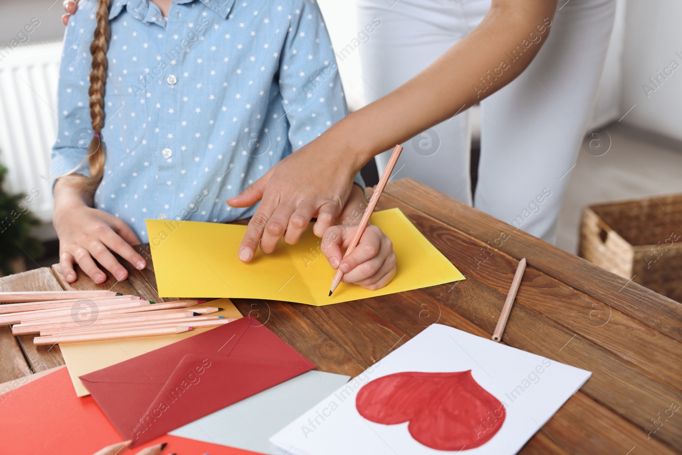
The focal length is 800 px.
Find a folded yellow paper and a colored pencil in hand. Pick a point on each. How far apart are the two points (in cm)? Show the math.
Folded yellow paper: at (281, 269), depth ≈ 75.4 cm
Colored pencil in hand: at (368, 212), depth ≈ 73.7 cm
Difference in the image plane ≈ 9.6 cm
Depth difference = 75.4 - 73.7 = 1.7 cm
Distance = sqrt(difference in the image plane^2 + depth difference^2) = sqrt(9.6^2 + 1.7^2) = 9.7 cm
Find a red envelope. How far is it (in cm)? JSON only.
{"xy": [193, 377], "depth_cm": 61.6}
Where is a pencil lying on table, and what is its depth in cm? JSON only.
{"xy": [108, 321], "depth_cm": 67.6}
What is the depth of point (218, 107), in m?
0.92
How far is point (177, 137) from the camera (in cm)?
91.5
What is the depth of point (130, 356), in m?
0.64
